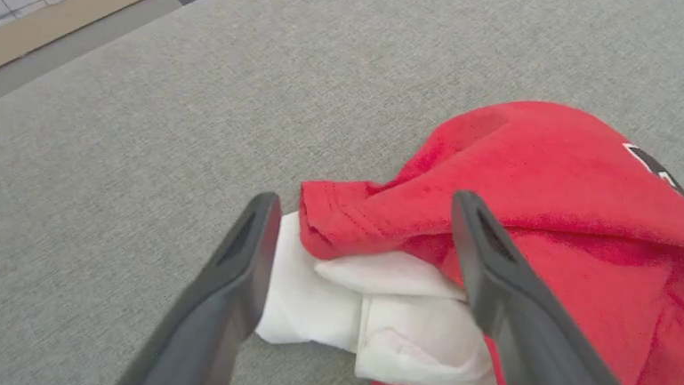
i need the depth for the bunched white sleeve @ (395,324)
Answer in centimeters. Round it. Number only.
17
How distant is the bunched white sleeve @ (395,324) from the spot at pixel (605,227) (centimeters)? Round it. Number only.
8
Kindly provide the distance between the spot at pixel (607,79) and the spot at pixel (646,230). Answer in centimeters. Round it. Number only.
16
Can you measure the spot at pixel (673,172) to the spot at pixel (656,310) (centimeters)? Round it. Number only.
13
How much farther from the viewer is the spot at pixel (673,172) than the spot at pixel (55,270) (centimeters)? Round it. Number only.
4
